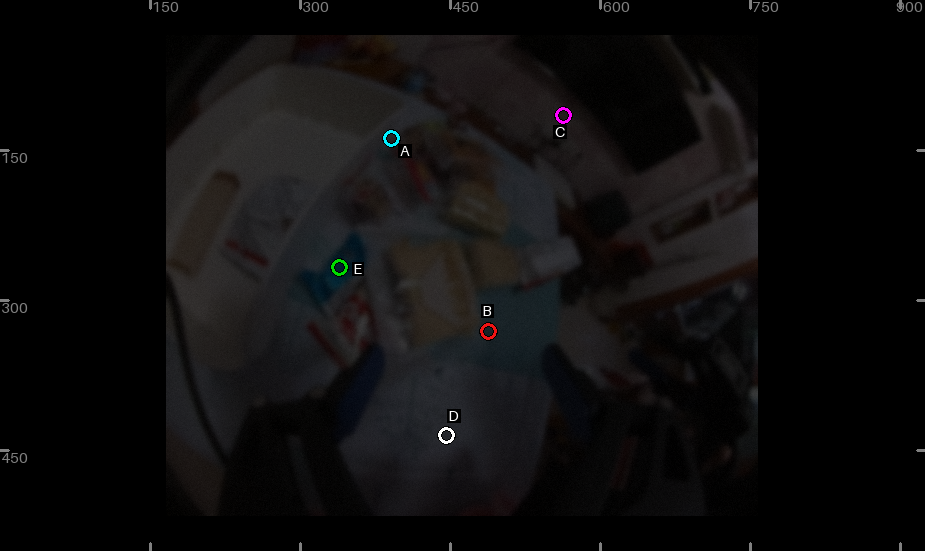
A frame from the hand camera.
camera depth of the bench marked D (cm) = 23.4
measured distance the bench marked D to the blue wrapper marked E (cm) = 22.6
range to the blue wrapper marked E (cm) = 20.1
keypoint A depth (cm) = 30.7
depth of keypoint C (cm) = 92.6
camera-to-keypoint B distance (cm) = 30.5
